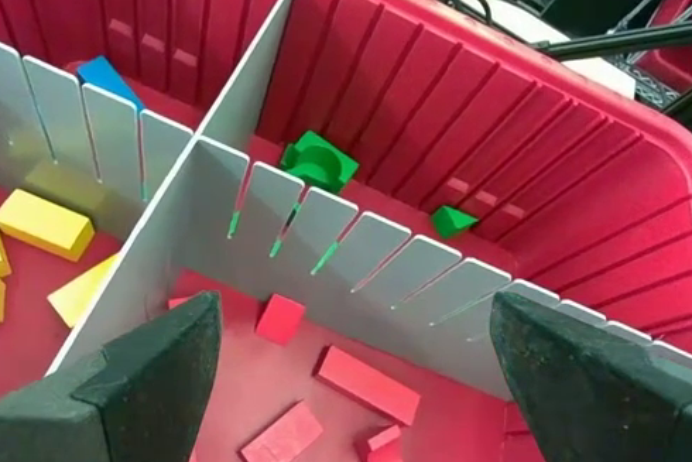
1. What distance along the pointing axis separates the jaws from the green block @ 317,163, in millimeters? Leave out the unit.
353
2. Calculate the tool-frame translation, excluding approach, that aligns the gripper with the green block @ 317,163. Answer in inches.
0.4 left, 1.4 down
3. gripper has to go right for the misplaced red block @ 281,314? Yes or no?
No.
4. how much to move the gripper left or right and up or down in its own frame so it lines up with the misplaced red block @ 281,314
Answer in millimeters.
40 left, 142 down
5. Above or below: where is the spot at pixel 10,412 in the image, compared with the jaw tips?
Below.
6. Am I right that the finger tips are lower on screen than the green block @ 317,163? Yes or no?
Yes.
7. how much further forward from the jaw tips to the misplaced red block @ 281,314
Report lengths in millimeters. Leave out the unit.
241
